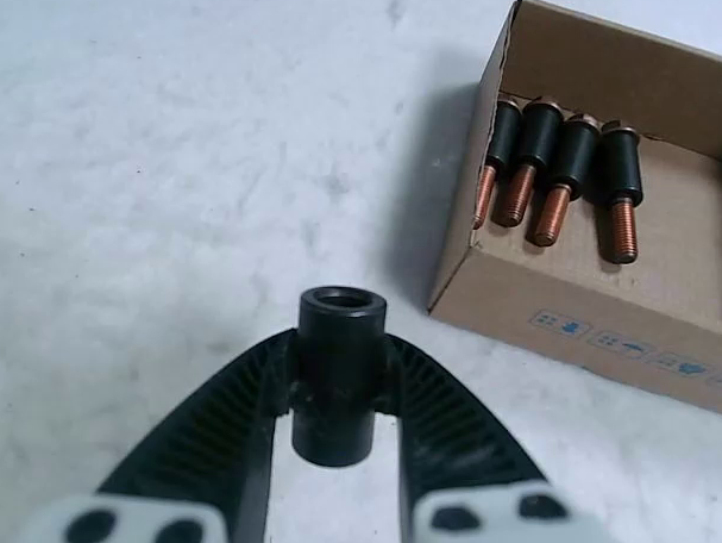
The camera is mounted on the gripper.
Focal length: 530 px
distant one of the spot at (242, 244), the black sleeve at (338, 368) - The spot at (242, 244).
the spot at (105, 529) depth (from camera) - 7.2 centimetres.
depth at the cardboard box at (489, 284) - 18.1 centimetres.
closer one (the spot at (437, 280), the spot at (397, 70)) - The spot at (437, 280).
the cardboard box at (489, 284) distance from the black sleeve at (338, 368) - 7.7 centimetres.
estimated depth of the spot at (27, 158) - 22.7 centimetres.
